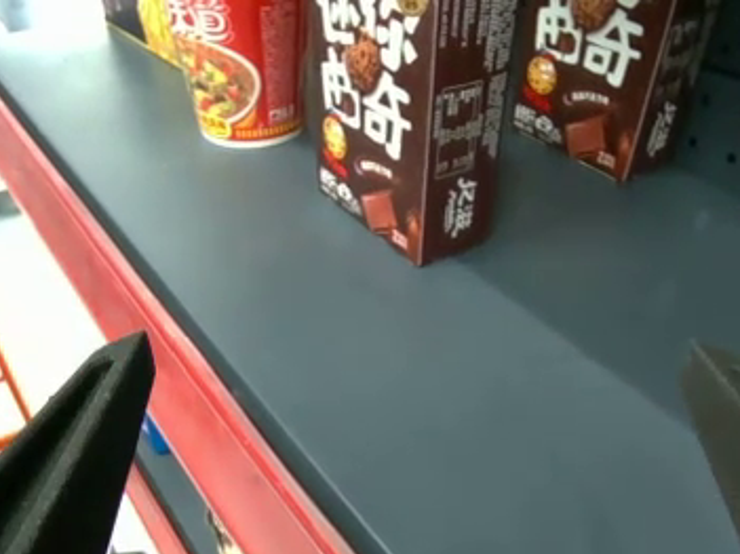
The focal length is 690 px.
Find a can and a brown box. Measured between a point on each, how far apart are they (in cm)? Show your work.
Can: pixel (237, 34), depth: about 36.2 cm
Brown box: pixel (612, 55), depth: about 36.4 cm
Difference in the image plane: about 20.0 cm
Depth difference = 36.4 - 36.2 = 0.2 cm
Distance = sqrt(difference in the image plane^2 + depth difference^2) = sqrt(20.0^2 + 0.2^2) = 20.0 cm
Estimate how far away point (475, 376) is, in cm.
27.9
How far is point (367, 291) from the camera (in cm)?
31.6
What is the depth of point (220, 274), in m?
0.32
